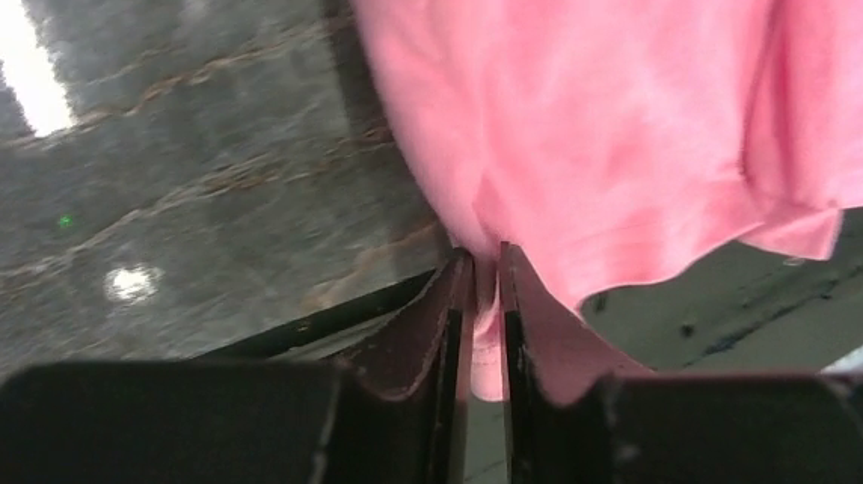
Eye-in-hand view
The forward offset of the pink fabric located at (644, 35) from the gripper's fingertips along the tool axis is 6.0 cm.
With respect to the gripper tips, the lateral displacement of the pink fabric located at (644, 35) is 4.6 cm right.
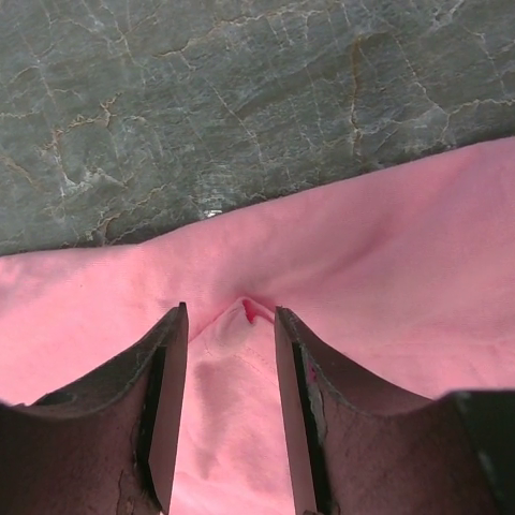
The forward offset of the pink fabric located at (435, 267) from the gripper's fingertips along the tool axis is 0.8 cm.
With respect to the gripper tips, the lateral displacement of the pink fabric located at (435, 267) is 6.9 cm right.
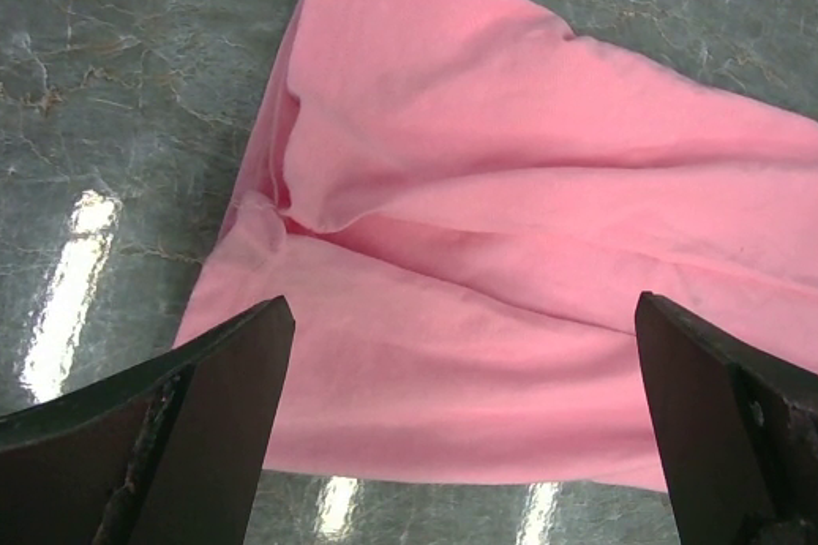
The forward offset of the pink fabric located at (471, 177) from the gripper's fingertips along the tool axis is 10.7 cm.
With respect to the gripper tips, the lateral displacement of the pink fabric located at (471, 177) is 0.3 cm right.
